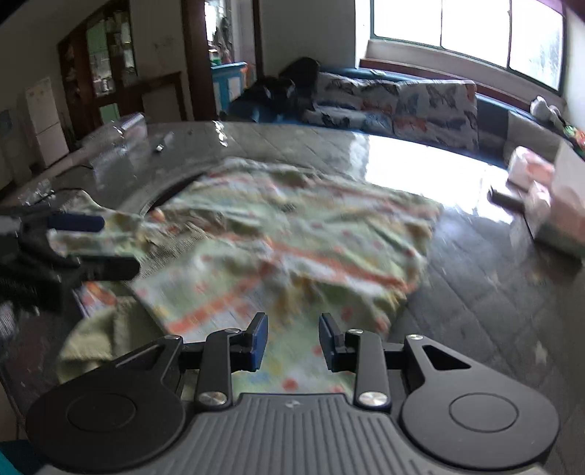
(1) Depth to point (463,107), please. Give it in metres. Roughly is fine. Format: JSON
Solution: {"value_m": 1.37}
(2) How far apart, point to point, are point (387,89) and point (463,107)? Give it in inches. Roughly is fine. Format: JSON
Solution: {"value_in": 21}
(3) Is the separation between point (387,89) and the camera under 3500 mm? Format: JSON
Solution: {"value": true}
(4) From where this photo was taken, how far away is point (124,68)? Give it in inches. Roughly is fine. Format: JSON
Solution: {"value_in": 96}
